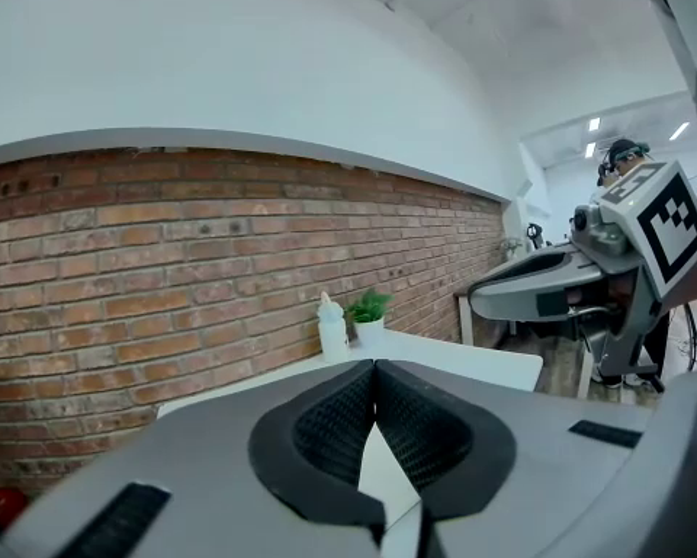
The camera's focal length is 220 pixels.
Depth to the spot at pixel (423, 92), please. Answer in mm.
1028 mm.
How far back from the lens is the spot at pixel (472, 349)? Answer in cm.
59.2 cm.
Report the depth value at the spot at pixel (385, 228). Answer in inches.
39.1 in.
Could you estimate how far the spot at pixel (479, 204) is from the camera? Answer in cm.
169.5 cm.
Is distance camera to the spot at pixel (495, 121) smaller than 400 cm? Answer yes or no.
Yes.
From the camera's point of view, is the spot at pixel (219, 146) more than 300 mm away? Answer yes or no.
Yes.
